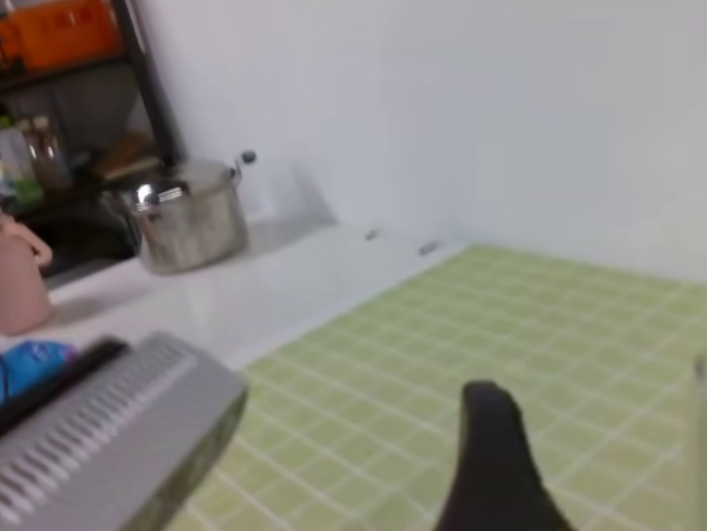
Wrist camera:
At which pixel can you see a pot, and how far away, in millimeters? (187, 215), 1264 millimetres
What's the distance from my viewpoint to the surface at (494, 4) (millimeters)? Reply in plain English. 905 millimetres or so.
